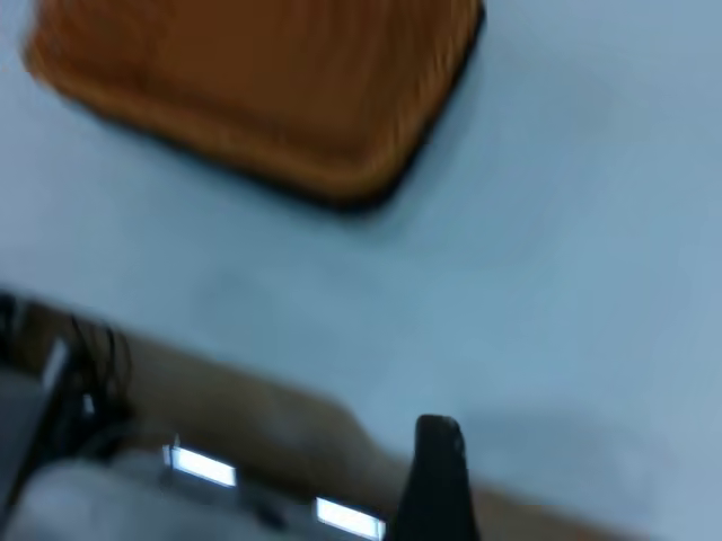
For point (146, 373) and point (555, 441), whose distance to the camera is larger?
Point (146, 373)
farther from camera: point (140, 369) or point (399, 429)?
Point (140, 369)
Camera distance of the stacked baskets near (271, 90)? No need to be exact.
59 cm
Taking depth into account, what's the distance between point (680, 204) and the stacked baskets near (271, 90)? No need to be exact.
34 cm
